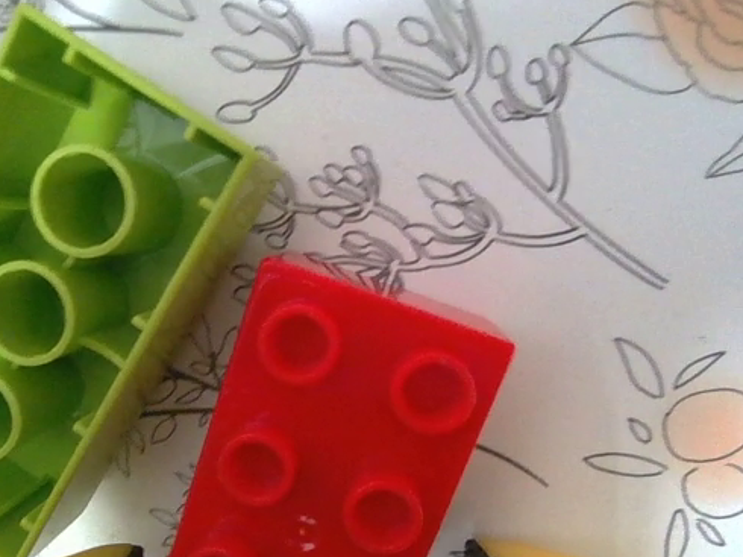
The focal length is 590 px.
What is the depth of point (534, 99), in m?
0.08
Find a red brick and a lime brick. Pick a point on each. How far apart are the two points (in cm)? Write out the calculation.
Red brick: pixel (332, 480), depth ≈ 7.3 cm
Lime brick: pixel (37, 283), depth ≈ 7.8 cm
Difference across the image ≈ 4.6 cm
Depth difference = 7.8 − 7.3 = 0.5 cm
Total distance = √(difference across the image² + depth difference²) = √(4.6² + 0.5²) = 4.6 cm
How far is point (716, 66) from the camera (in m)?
0.07
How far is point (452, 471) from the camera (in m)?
0.07
